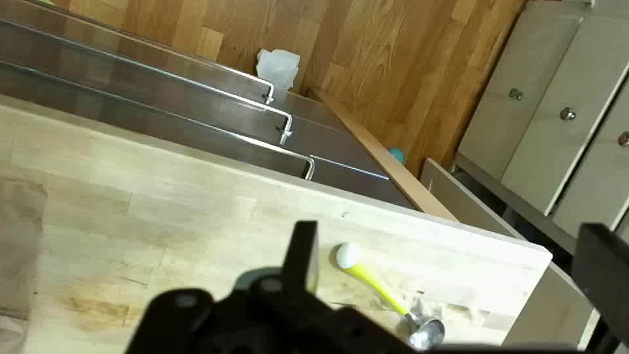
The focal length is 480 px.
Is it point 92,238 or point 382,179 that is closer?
point 92,238

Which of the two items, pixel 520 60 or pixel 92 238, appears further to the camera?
pixel 520 60

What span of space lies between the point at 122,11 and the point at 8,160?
3.035 ft

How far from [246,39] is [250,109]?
0.605m

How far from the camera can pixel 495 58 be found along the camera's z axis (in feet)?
4.687

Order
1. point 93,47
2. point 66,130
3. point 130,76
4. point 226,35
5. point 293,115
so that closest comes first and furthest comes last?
point 66,130, point 130,76, point 93,47, point 293,115, point 226,35

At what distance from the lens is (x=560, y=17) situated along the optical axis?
3.929 ft

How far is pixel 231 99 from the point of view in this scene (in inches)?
29.87

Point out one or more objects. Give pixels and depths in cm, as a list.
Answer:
- topmost drawer (129,118): 54.1 cm

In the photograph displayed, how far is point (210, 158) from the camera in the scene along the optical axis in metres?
0.439

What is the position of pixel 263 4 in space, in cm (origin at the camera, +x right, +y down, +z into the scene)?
(-13.1, -44.6, 126.2)

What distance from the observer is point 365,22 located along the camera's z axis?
4.341ft

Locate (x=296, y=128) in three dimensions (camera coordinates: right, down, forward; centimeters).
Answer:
(-2.8, -8.1, 79.9)

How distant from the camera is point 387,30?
1.342 meters

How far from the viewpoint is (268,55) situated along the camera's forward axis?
4.245 ft

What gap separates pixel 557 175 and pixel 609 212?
165 millimetres

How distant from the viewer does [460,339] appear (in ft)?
1.853

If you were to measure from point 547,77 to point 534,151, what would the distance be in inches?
7.80
